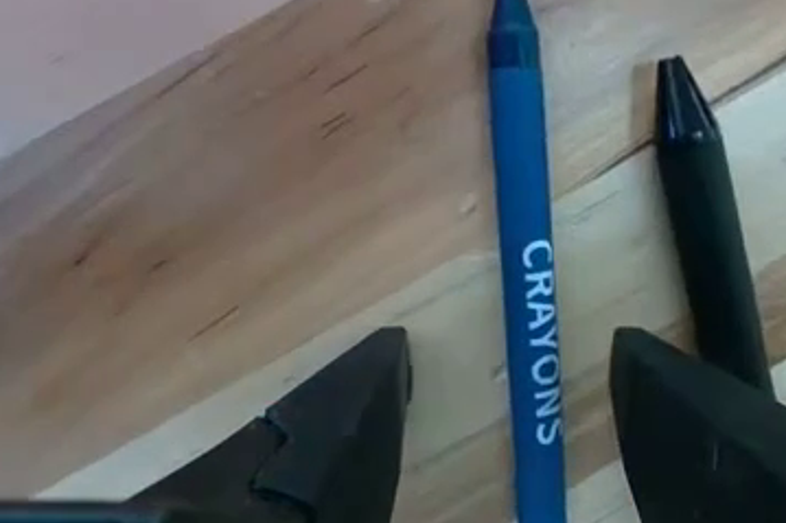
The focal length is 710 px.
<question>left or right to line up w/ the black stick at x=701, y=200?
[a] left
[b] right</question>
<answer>[b]</answer>
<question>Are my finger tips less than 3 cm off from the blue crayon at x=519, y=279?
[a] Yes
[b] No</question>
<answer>[a]</answer>
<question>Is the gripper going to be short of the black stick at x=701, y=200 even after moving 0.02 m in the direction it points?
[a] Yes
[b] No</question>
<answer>[b]</answer>
